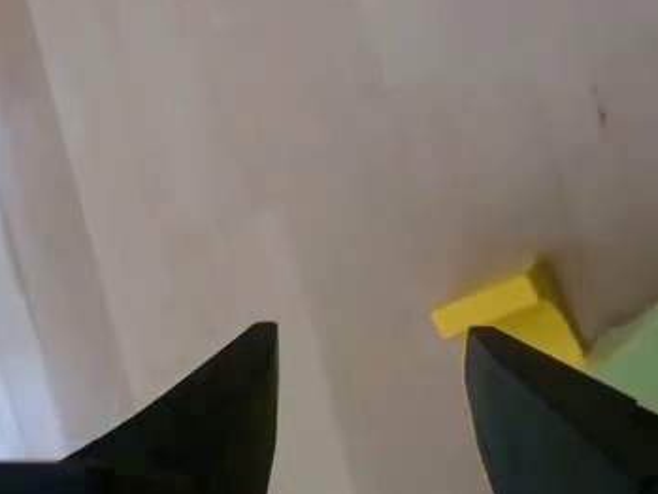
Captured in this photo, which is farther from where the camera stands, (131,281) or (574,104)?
(131,281)

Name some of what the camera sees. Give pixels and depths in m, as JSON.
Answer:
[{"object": "small yellow plastic brick", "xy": [506, 310], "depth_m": 0.168}]

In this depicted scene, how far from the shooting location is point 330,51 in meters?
0.206

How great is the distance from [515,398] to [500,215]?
11.7cm

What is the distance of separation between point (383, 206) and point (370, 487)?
103 mm

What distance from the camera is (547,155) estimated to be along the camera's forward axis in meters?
0.185

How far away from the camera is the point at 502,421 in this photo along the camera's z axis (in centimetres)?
8.9

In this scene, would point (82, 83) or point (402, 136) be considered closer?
point (402, 136)

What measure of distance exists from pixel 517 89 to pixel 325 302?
3.76 inches

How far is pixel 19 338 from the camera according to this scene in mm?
285

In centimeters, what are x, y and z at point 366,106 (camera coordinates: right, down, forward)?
(1.2, -4.7, 20.4)

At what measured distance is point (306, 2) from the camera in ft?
0.678

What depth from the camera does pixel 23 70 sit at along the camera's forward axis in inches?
10.22

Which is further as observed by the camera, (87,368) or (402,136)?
(87,368)

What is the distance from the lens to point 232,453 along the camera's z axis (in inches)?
2.76

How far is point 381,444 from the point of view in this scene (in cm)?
22.0

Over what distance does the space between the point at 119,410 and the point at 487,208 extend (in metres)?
0.181

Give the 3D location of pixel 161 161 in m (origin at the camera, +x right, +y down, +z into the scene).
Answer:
(-0.067, -0.034, 0.238)
